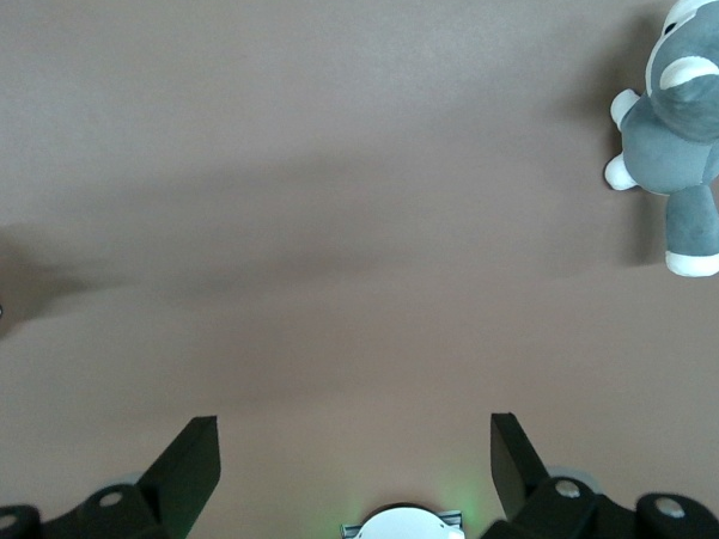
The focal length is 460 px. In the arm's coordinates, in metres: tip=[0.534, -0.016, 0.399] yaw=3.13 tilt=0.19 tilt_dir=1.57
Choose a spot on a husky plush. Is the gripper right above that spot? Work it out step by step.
Husky plush: pixel (689, 109)
Where the gripper would land: (371, 202)
Gap right in the picture ≈ 0.276 m
Gap up in the picture ≈ 0.104 m
Picture right, in the arm's axes = (cos(yaw), sin(yaw)) = (cos(3.13), sin(3.13)) = (-1.000, 0.012)
Picture up, in the arm's axes = (-sin(yaw), cos(yaw)) = (-0.012, -1.000)
Move = gap right × picture right + gap up × picture up = 0.276 × (-1.000, 0.012) + 0.104 × (-0.012, -1.000) = (-0.277, -0.101) m
Goal = tip + move = (0.534, -0.016) + (-0.277, -0.101) = (0.257, -0.117) m
Distance to move = √((-0.277)² + (-0.101)²) = 0.295 m
Lined up (within 0.02 m)? 0.295 ≥ 0.02, so no
